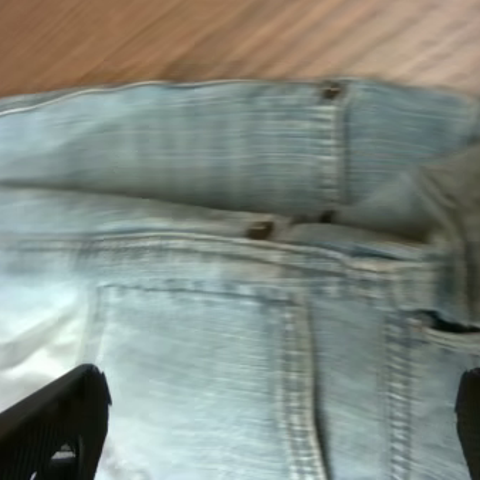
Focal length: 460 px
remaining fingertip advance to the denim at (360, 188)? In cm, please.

11.5 centimeters

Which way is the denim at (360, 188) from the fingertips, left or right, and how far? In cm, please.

Right by 3.3 centimeters

